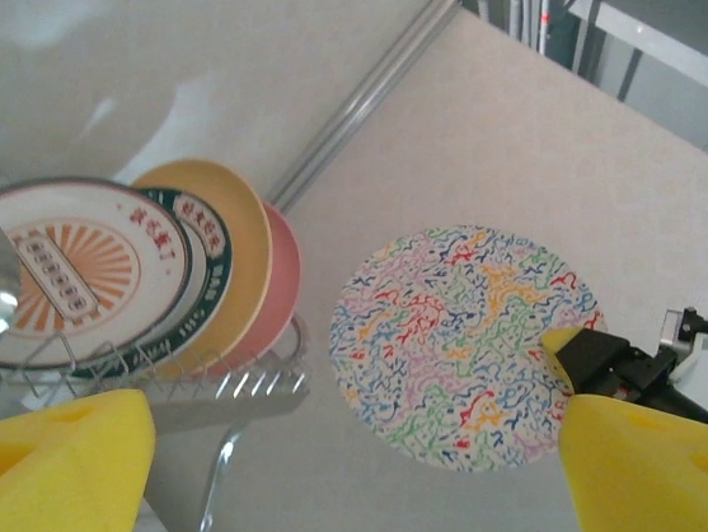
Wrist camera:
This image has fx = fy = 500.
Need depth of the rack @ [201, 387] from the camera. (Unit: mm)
409 mm
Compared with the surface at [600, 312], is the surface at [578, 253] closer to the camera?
No
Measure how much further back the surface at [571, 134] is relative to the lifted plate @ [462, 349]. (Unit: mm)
267 mm
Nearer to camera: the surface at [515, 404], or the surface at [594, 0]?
The surface at [515, 404]
